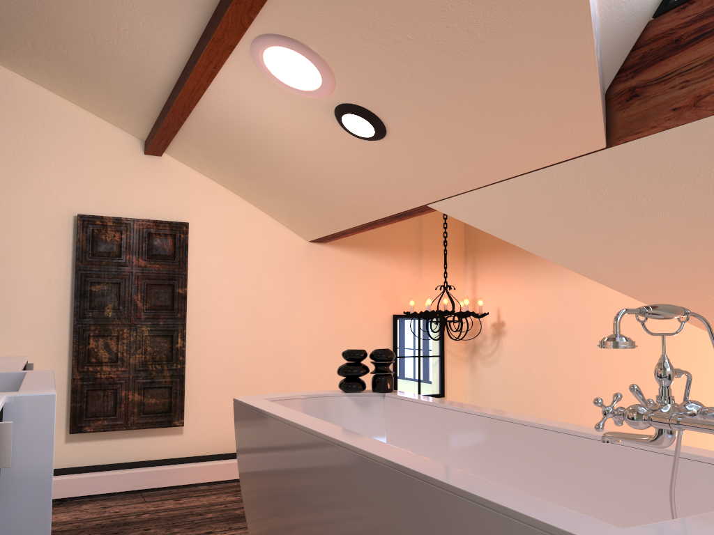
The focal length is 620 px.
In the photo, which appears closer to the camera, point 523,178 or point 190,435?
point 523,178

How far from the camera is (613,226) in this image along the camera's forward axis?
2207 millimetres

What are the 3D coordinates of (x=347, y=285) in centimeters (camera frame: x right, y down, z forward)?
(-7, -4, 446)

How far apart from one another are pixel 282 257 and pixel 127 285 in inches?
40.7

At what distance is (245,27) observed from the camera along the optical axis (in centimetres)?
224

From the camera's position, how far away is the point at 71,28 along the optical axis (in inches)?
112

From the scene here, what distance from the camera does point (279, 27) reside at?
2.23m

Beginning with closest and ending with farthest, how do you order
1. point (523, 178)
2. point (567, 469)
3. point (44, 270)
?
point (567, 469) < point (523, 178) < point (44, 270)

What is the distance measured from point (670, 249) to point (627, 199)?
0.72 feet

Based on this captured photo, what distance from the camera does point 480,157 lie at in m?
2.42

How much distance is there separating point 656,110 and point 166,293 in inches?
114

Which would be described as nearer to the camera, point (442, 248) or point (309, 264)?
point (309, 264)

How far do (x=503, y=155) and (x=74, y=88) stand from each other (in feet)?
8.32

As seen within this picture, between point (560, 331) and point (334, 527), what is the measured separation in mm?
2667

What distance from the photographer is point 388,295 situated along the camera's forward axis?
460cm

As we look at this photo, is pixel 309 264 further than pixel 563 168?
Yes

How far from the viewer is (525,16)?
172 cm

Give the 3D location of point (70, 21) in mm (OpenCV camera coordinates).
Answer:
(-1291, -1223, 2786)

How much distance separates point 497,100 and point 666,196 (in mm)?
627

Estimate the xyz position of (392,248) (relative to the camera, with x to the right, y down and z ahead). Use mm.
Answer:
(270, -330, 4644)

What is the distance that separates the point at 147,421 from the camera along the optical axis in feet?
12.3

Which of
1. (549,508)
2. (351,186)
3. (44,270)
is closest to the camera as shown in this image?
(549,508)

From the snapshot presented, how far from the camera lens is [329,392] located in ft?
9.48
